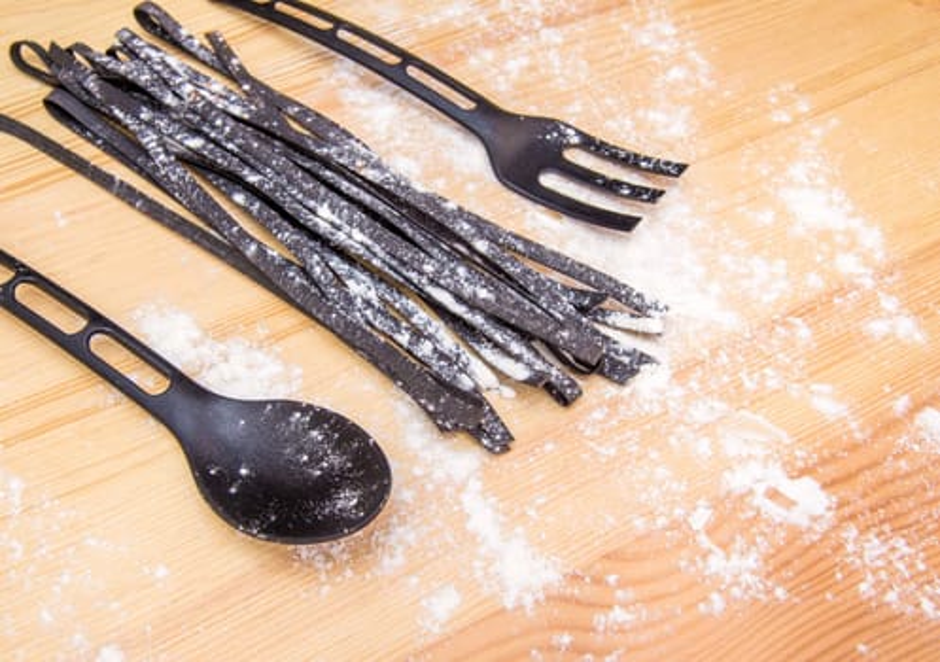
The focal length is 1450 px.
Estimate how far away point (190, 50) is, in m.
0.448
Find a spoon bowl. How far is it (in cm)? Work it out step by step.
Location: (284, 468)
Opposite edges: (176, 434), (386, 498)
Size in pixels = √((386 − 176)² + (498 − 434)²) = 220 px
Real size ≈ 5.7 cm
Distance from the camera = focal length × real size / size in pixels = 1450 × 5.7 / 220 = 37.6 cm
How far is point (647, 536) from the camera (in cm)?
37.8
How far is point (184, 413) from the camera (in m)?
0.378
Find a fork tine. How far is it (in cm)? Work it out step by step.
Location: (626, 156)
Opposite edges: (572, 137), (681, 173)
Size in pixels = √((681 − 572)² + (173 − 137)²) = 115 px
Real size ≈ 3.5 cm
Distance from the camera = focal length × real size / size in pixels = 1450 × 3.5 / 115 = 44.1 cm
